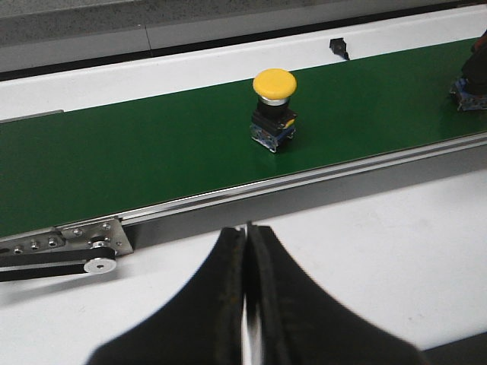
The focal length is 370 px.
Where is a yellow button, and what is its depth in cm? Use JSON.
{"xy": [275, 84], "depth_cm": 31.5}
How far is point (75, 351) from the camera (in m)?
0.327
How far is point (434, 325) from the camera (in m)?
0.333
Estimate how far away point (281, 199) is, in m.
0.422
